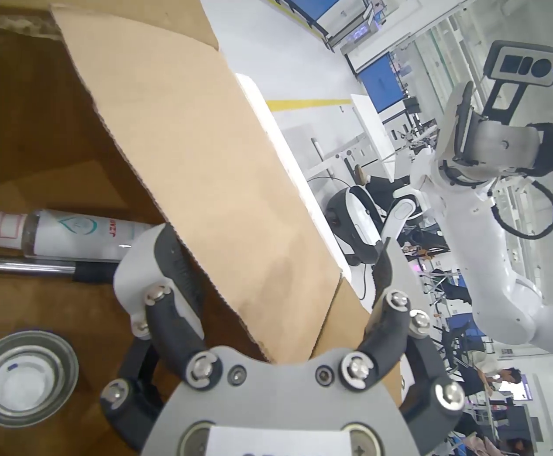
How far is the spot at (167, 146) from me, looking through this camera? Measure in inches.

Approximately 4.3 inches.

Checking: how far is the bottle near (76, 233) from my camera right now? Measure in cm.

Approximately 16.5 centimeters.

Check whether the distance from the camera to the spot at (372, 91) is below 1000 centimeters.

Yes.

